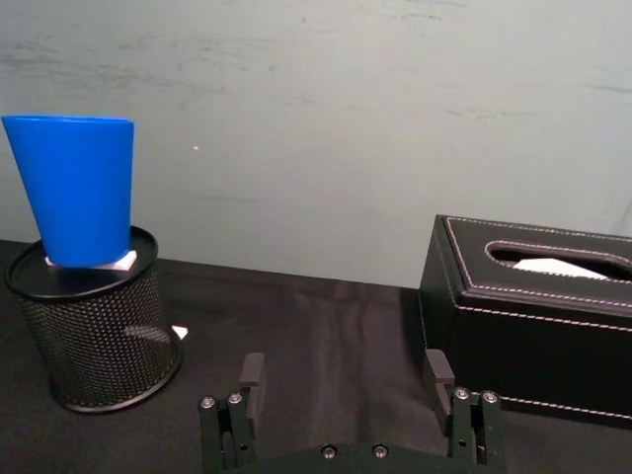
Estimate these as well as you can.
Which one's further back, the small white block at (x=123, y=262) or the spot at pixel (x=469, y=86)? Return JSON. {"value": "spot at pixel (x=469, y=86)"}
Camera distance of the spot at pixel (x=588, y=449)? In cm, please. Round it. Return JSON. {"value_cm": 25}
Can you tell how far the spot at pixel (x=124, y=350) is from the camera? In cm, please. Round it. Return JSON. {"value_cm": 24}
